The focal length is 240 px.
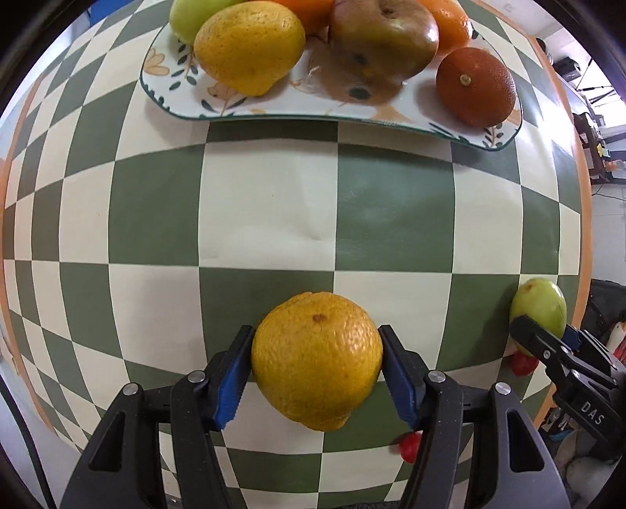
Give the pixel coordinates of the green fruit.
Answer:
[539,301]

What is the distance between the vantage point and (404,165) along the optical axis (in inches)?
5.55

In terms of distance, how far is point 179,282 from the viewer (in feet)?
0.462

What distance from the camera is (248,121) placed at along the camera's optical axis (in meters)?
0.132

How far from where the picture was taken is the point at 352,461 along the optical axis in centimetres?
16.6

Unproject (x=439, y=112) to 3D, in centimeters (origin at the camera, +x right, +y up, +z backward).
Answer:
(8.6, 10.6, -12.4)

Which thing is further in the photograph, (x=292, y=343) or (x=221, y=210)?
(x=221, y=210)

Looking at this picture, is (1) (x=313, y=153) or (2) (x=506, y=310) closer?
(1) (x=313, y=153)

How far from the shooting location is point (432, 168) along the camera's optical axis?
14.2 cm

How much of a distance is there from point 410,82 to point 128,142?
0.217 m

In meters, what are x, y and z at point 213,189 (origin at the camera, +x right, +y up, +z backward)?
(-0.064, 0.048, -0.136)

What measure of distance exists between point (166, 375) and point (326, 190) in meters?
0.180

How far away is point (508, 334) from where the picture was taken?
162mm

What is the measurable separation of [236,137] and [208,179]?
0.106 ft

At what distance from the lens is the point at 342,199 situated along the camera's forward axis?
0.464ft

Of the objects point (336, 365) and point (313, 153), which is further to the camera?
point (313, 153)

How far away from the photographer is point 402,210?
0.473ft

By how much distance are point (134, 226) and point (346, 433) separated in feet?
0.747
